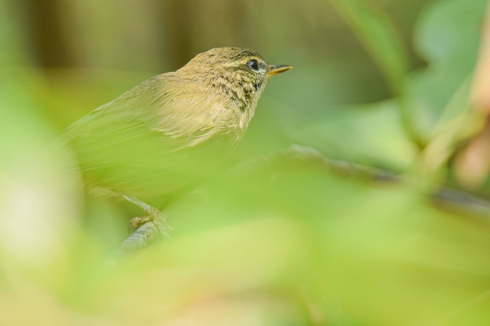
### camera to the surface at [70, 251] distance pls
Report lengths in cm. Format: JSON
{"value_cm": 14}

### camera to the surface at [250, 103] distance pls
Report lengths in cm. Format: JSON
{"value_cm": 29}

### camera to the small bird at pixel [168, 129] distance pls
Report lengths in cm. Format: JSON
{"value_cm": 26}

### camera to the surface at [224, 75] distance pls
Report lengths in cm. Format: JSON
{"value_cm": 29}

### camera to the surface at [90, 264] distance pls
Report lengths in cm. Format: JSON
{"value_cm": 14}

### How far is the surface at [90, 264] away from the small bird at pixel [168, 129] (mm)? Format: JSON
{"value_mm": 127}

